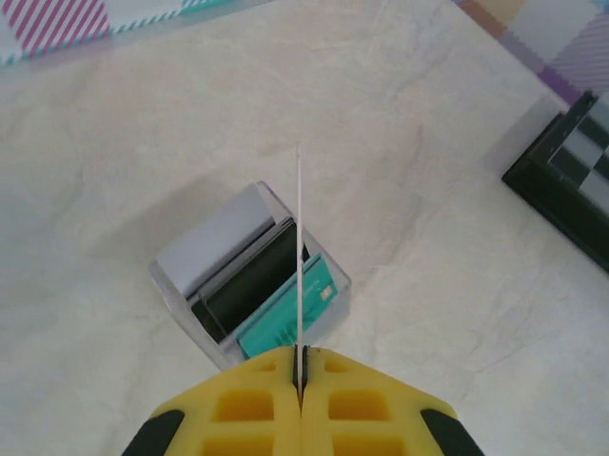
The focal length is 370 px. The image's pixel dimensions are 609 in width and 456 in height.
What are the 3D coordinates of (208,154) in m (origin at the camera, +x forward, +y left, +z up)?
(0.349, 0.084, 0.070)

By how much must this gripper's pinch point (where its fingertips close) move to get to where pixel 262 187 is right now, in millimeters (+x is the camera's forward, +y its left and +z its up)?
(179, 28, 65)

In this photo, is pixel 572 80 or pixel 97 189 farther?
pixel 572 80

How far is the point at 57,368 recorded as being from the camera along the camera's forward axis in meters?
0.251

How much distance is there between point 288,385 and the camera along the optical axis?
7.1 centimetres

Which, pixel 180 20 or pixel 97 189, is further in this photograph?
pixel 180 20

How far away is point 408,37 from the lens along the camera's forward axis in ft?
1.630

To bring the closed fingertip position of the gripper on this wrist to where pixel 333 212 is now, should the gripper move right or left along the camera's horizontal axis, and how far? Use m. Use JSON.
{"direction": "right", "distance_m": 0.032}

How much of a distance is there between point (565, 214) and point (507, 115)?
0.502 feet

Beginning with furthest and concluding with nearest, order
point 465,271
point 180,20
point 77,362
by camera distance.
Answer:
point 180,20 → point 465,271 → point 77,362

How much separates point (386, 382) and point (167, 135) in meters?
0.331

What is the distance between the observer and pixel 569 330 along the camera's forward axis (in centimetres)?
35.5

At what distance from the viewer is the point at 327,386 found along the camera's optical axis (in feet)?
0.230

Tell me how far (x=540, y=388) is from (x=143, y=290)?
0.345 metres

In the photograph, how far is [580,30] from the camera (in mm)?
519

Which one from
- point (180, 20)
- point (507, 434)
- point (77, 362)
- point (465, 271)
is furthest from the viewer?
point (180, 20)

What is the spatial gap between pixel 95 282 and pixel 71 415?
9.0cm

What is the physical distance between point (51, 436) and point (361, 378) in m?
0.255

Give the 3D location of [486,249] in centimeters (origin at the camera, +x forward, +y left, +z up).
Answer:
(37.4, -18.9, -2.0)

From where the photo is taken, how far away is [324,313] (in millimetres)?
308

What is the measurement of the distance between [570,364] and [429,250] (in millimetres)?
163

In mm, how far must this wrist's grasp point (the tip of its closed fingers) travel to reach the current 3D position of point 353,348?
222

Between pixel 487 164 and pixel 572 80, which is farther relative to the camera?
pixel 572 80

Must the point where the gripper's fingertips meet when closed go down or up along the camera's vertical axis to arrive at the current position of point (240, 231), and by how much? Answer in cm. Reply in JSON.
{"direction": "up", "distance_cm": 3.4}

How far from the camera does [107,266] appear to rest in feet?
0.938

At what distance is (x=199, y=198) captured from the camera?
327mm

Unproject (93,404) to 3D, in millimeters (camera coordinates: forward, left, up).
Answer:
(246, 137, -117)
